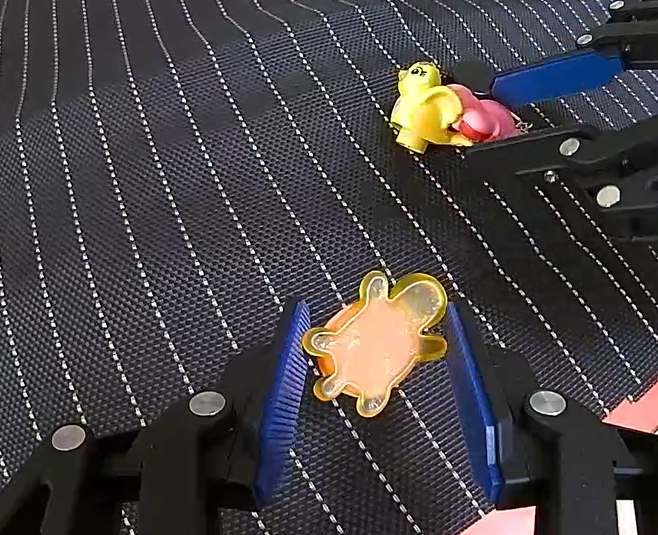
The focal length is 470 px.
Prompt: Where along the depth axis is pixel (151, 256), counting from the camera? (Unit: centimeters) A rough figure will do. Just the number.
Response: 17

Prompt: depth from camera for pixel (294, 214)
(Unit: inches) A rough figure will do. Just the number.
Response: 7

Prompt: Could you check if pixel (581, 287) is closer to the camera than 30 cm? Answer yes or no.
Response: yes

